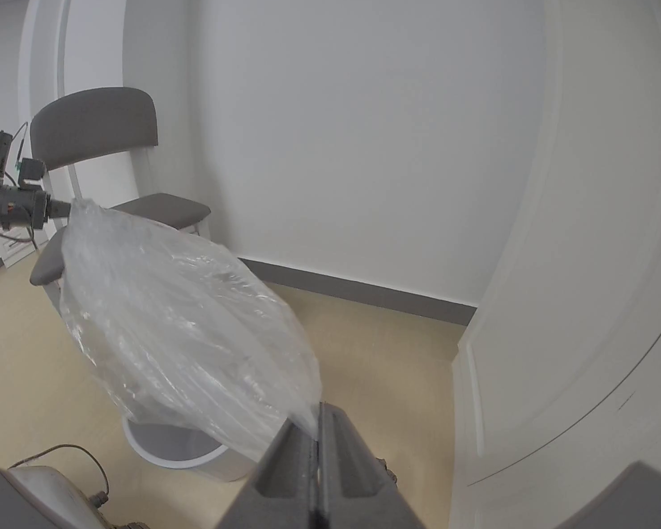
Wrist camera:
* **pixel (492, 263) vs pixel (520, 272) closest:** Pixel (520, 272).
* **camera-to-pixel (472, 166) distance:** 578 millimetres.
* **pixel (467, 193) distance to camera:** 614 millimetres.
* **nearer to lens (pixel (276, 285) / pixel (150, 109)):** Pixel (150, 109).
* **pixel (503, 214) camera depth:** 603 millimetres.
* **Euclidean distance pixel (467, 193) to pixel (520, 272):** 326 millimetres.
